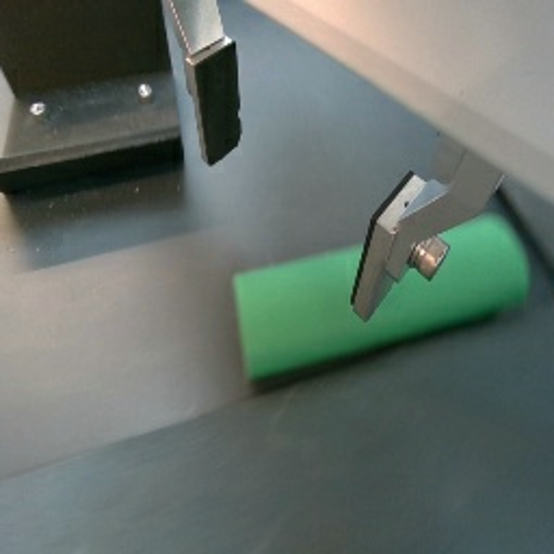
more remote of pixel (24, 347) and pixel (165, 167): Pixel (165, 167)
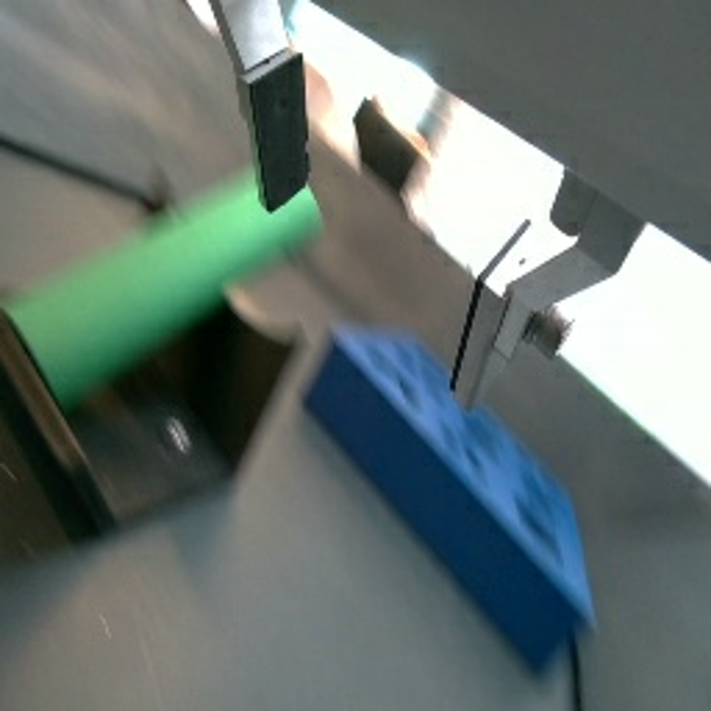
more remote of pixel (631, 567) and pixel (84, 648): Pixel (631, 567)
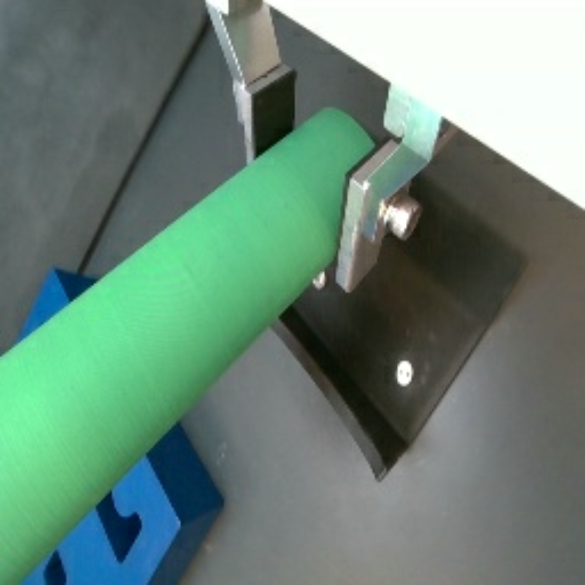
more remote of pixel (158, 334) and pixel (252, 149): Pixel (252, 149)
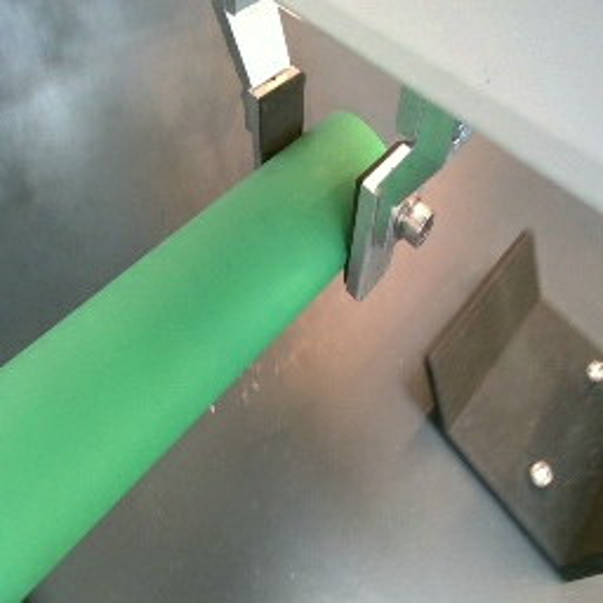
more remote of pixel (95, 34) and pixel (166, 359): Pixel (95, 34)
